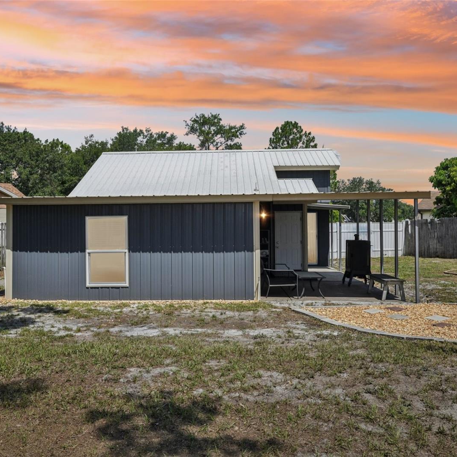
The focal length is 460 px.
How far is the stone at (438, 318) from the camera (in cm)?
776.0
